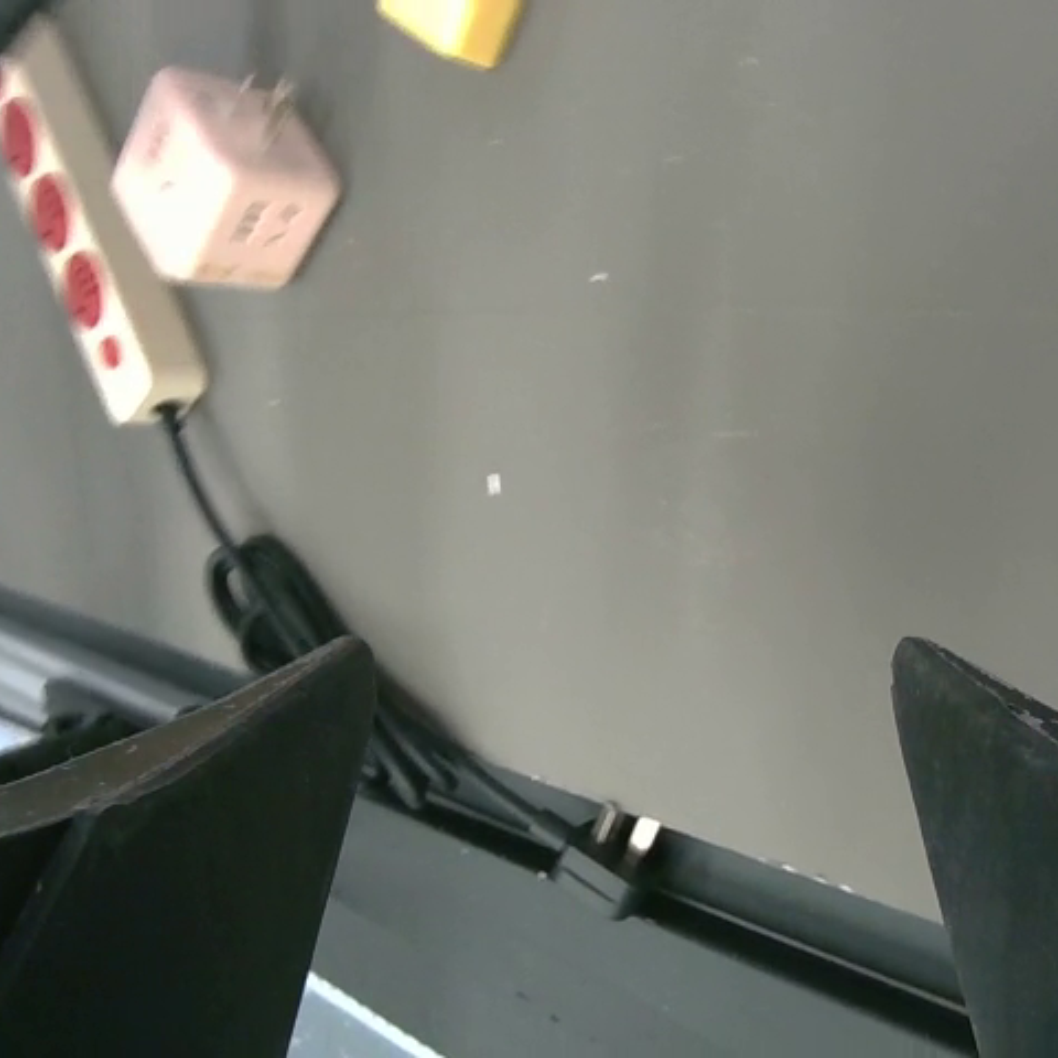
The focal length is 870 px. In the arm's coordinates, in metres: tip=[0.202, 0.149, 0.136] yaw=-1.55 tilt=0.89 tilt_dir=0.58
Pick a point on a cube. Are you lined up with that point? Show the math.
Cube: pixel (225, 186)
Going straight down, the gripper lands at: (875, 551)
Offset right in the picture ≈ -0.231 m
Offset up in the picture ≈ 0.122 m
Picture right, in the arm's axes = (cos(yaw), sin(yaw)) = (cos(-1.55), sin(-1.55)) = (0.021, -1.000)
Picture up, in the arm's axes = (-sin(yaw), cos(yaw)) = (1.000, 0.021)
Move = offset right × picture right + offset up × picture up = -0.231 × (0.021, -1.000) + 0.122 × (1.000, 0.021) = (0.117, 0.234) m
Target = tip + move = (0.202, 0.149) + (0.117, 0.234) = (0.319, 0.383) m
Length of the move = √(0.117² + 0.234²) = 0.262 m
Lined up (within 0.02 m)? 0.262 ≥ 0.02, so no
